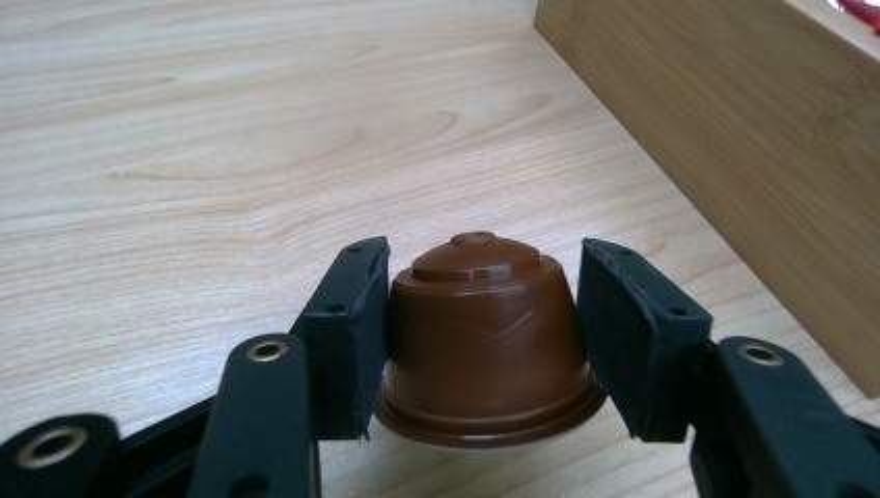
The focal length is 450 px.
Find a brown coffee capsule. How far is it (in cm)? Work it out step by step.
Position in the image: (490, 386)
Endpoints: (439, 248), (504, 445)
Size in pixels = sqrt((504 - 439)^2 + (445 - 248)^2) = 207 px
Actual size ≈ 3.7 cm
Depth = focal length * actual size / size in pixels = 450 * 3.7 / 207 = 8.0 cm
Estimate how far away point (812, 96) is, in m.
0.134
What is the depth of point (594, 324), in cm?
8.5
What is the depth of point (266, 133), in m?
0.190
